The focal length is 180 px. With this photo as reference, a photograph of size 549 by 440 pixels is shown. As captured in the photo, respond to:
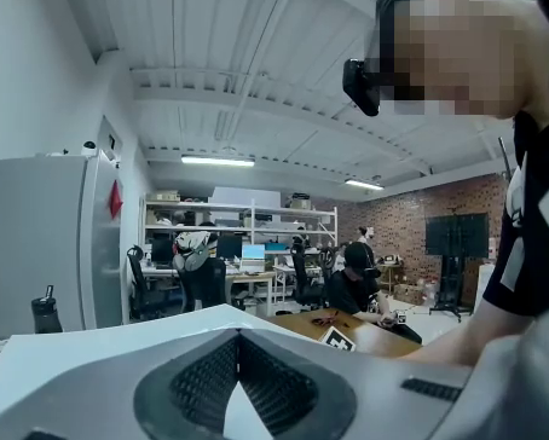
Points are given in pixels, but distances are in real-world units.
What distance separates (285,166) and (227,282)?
3.03 m

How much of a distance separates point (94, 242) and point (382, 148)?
372.9 cm

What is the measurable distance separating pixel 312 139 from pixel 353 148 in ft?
2.74

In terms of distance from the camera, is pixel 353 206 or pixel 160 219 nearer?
pixel 160 219

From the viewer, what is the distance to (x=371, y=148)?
293.9 centimetres

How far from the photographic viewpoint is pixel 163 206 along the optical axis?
9.475ft

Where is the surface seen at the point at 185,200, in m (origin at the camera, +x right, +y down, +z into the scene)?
(-1.581, -0.391, 3.037)

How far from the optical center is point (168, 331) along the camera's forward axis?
0.811 feet

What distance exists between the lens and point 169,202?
9.109 ft

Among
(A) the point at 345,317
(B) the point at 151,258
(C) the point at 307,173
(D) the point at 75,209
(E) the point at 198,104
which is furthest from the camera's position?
(C) the point at 307,173

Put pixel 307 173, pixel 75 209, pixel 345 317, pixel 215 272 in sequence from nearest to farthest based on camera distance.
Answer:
pixel 75 209 → pixel 345 317 → pixel 215 272 → pixel 307 173

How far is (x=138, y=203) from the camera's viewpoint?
99.21 inches

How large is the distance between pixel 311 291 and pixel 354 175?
3.23 metres

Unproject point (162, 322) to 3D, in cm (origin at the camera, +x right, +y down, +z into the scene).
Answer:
(-21.1, 19.8, 27.5)

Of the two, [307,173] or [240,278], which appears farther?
[307,173]

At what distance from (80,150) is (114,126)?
18.89 inches

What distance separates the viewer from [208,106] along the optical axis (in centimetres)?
188.3

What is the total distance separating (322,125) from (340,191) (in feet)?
8.64

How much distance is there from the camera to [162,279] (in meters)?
2.40

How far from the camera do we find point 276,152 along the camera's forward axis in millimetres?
3535

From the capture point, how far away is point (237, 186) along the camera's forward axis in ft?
12.37

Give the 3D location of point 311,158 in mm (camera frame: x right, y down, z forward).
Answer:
(779, -1262, 3803)
